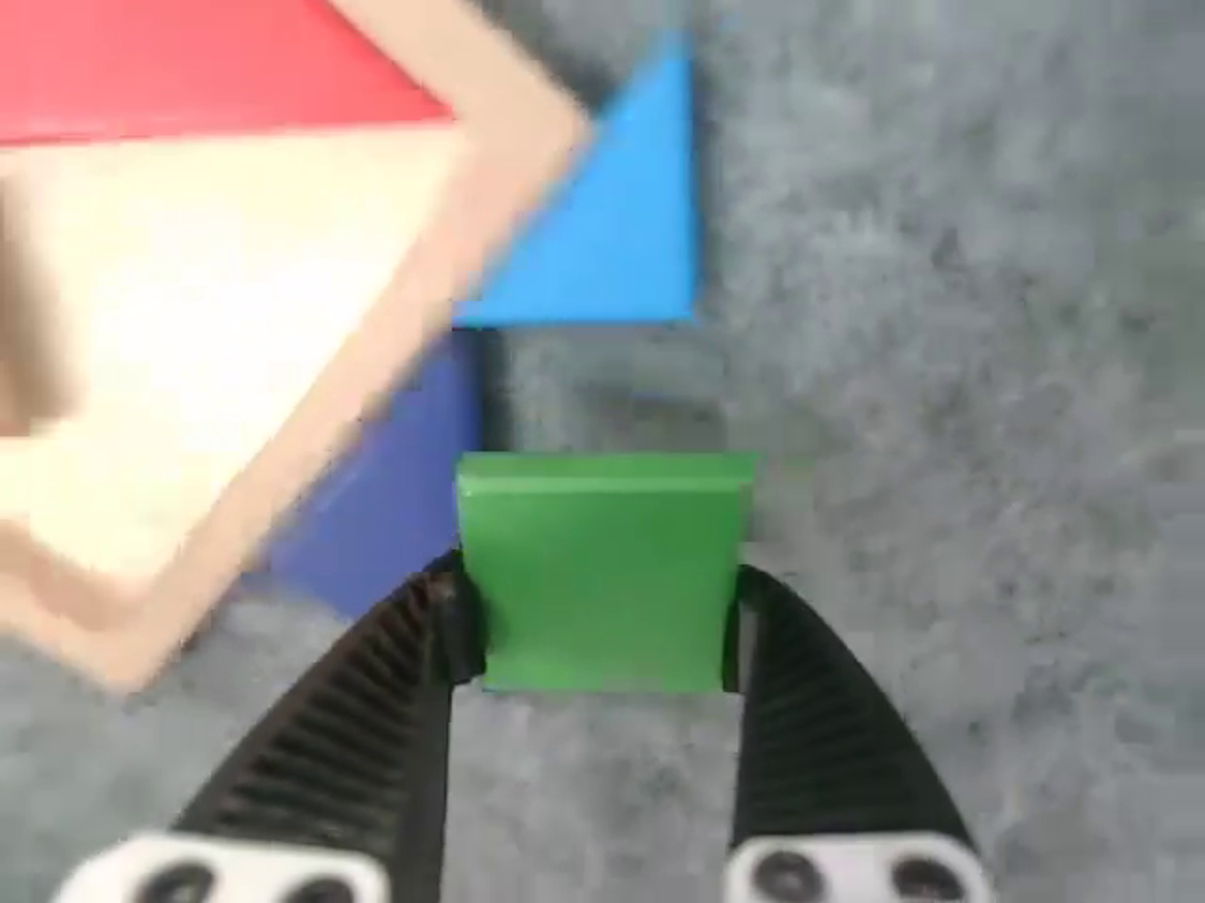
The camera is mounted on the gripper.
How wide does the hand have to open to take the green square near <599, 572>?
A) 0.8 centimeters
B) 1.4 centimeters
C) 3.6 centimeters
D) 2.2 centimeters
C
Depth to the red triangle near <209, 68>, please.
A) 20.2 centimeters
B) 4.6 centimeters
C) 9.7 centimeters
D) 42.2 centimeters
C
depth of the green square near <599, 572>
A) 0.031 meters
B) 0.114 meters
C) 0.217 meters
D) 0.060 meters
B
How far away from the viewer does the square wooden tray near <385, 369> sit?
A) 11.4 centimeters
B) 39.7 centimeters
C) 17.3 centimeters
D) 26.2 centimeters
A
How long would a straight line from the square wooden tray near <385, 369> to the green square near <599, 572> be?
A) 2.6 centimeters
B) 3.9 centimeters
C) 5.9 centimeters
B
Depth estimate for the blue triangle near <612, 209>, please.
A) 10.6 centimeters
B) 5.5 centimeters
A
